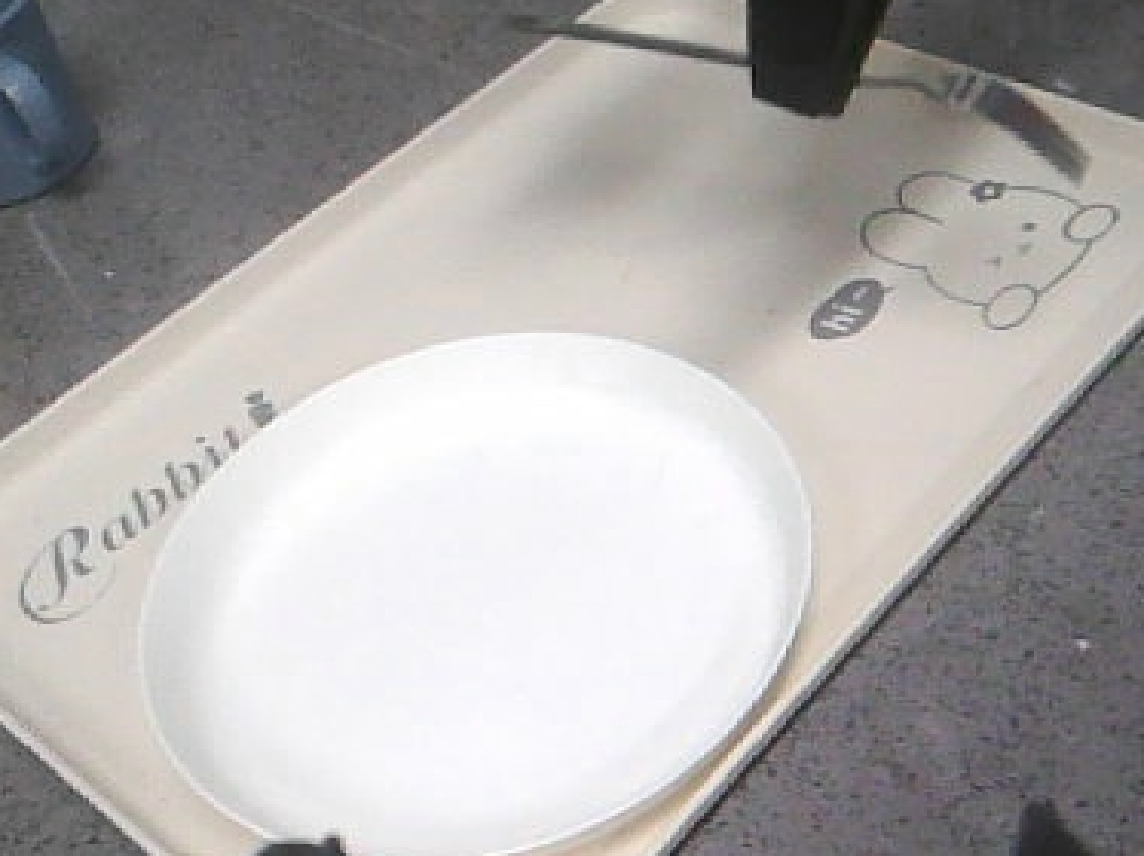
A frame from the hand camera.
Across, is the white plate bigger than 0.11 m?
(a) No
(b) Yes
=> b
What is the depth value of the fork?
(a) 0.35 m
(b) 0.22 m
(c) 0.54 m
(d) 0.15 m
=> c
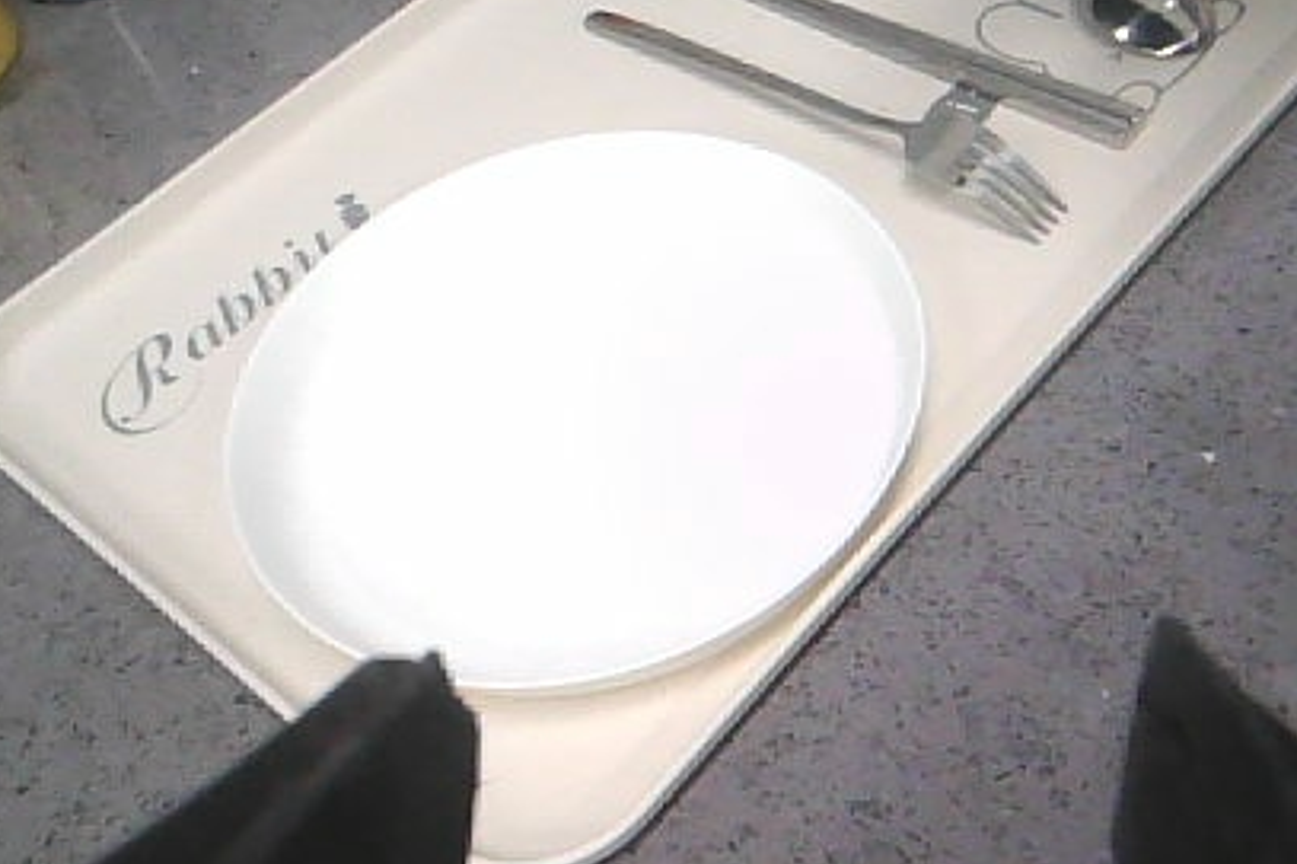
What is the depth value of the white plate?
(a) 0.42 m
(b) 0.86 m
(c) 0.60 m
(d) 1.23 m
=> a
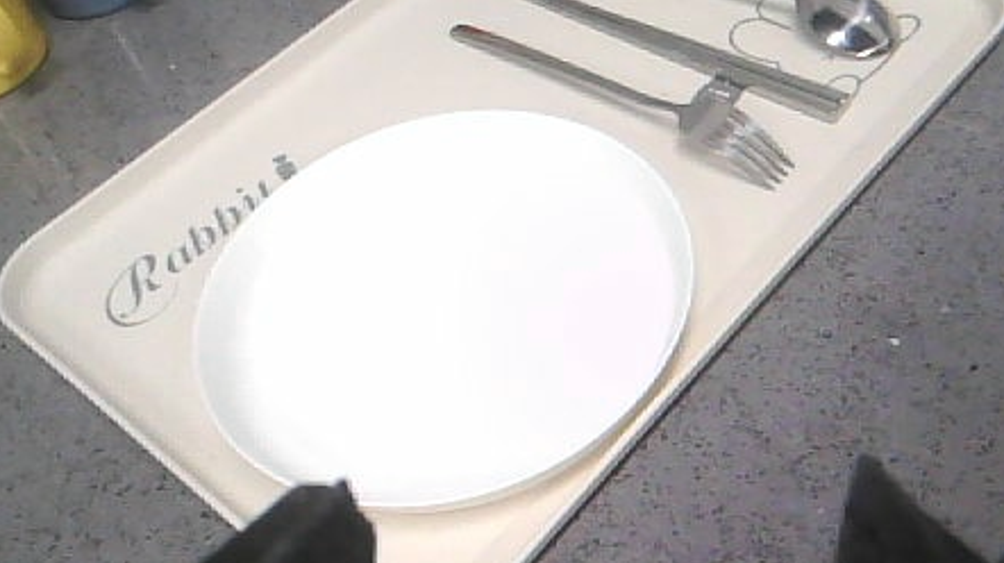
What is the depth value of the fork?
(a) 0.72 m
(b) 1.13 m
(c) 1.78 m
(d) 0.45 m
=> d
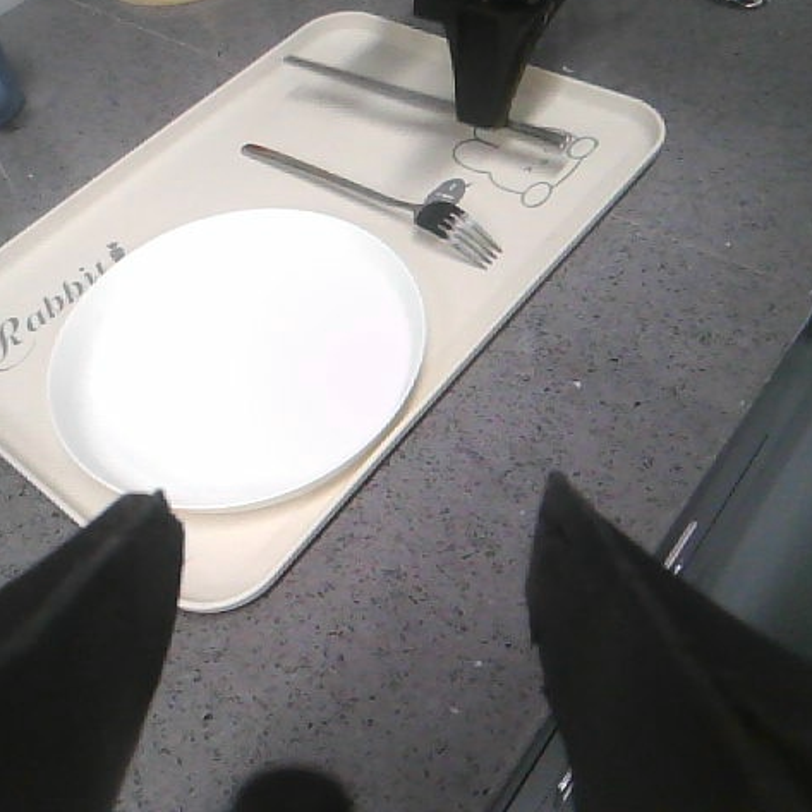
What is the depth value of the white plate?
(a) 0.10 m
(b) 0.21 m
(c) 0.42 m
(d) 0.85 m
=> c
